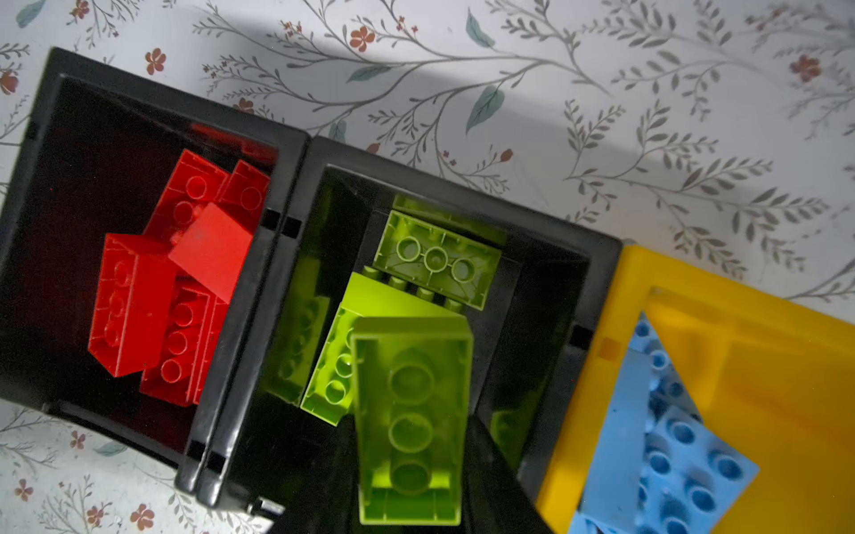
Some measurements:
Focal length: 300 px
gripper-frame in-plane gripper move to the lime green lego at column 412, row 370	0.001 metres to the left / 0.028 metres up
